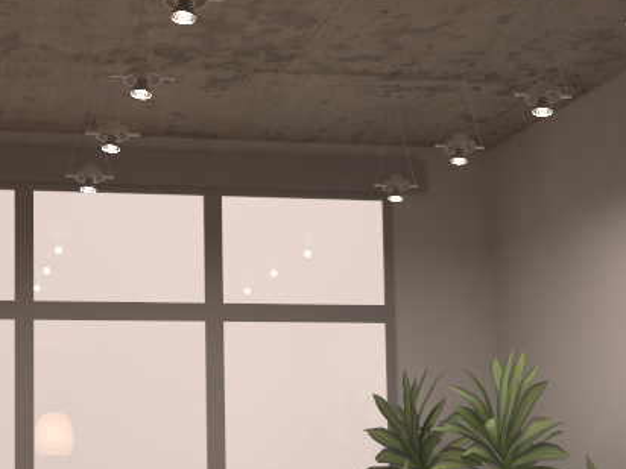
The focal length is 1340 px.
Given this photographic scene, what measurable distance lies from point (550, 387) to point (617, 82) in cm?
159

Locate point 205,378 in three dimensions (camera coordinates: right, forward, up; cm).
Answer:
(-58, 714, -77)

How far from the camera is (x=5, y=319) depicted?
22.6 feet

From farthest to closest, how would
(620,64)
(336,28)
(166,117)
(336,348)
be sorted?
(336,348) → (166,117) → (620,64) → (336,28)

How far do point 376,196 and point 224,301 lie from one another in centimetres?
106

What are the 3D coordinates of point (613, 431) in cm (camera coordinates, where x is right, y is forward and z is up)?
(140, 634, -93)

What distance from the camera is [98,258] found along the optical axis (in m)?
7.09

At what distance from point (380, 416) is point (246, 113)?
183 cm

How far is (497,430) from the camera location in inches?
228

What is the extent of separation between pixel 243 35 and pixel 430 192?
231cm

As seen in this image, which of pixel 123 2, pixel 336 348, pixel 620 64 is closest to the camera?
pixel 123 2

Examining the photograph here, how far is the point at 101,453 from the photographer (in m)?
6.92

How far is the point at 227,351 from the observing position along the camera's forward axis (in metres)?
7.20

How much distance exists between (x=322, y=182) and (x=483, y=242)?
1.00 meters

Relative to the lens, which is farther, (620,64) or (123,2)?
(620,64)

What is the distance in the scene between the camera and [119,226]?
23.5ft

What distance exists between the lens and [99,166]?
23.4 feet

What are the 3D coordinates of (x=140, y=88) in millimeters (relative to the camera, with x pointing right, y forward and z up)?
(-609, 4750, 511)

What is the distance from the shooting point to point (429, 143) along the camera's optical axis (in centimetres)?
764

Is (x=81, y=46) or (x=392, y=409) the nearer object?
(x=81, y=46)

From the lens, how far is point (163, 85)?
6.35 metres

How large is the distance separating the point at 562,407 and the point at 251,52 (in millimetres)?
2441

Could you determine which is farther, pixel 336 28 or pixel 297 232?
pixel 297 232
